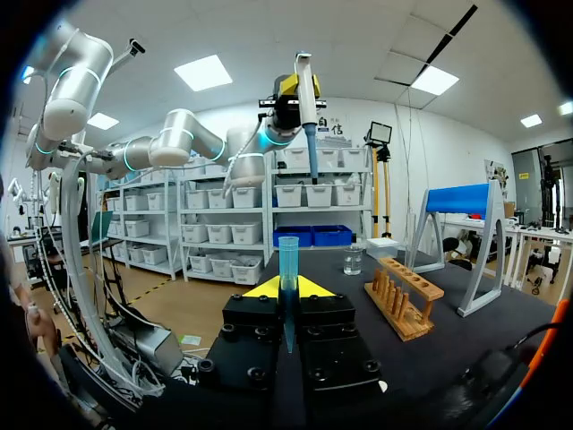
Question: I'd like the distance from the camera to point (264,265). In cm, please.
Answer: Roughly 222.2 centimeters.

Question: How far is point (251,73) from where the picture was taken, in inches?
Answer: 75.3 inches from the camera.

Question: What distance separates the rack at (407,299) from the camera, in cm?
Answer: Roughly 25.2 centimeters from the viewpoint.

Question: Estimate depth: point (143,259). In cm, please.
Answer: It's about 232.4 centimeters away.

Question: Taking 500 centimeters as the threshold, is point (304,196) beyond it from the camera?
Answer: no

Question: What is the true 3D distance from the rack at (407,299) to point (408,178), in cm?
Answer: They're about 275.5 centimeters apart.

